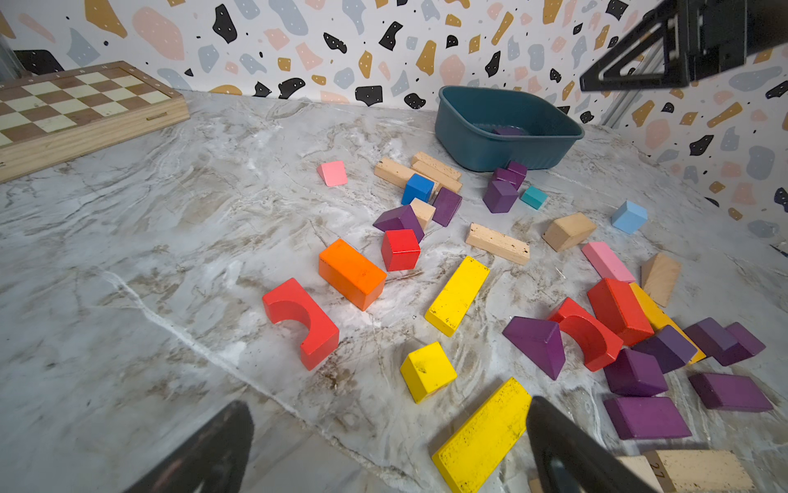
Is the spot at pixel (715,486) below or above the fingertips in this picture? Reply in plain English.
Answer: In the picture, the spot at pixel (715,486) is below the fingertips.
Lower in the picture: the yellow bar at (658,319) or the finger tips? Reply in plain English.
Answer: The finger tips are lower in the picture.
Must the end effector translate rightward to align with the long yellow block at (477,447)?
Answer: Yes
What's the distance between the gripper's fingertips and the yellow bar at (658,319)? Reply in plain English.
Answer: About 35.2 centimeters from the yellow bar at (658,319).
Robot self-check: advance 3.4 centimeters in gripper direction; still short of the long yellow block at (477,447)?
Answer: Yes
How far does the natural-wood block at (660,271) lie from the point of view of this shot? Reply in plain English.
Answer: It's 34.6 centimeters away.
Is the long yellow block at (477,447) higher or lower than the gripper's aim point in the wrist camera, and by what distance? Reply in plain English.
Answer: It's 10.3 centimeters down.
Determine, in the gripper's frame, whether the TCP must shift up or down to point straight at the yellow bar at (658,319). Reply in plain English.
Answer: For pointing at the yellow bar at (658,319), the required vertical shift in the gripper's frame is down.
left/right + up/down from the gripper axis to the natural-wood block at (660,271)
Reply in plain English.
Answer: Go 34.1 centimeters to the right and 8.5 centimeters down.
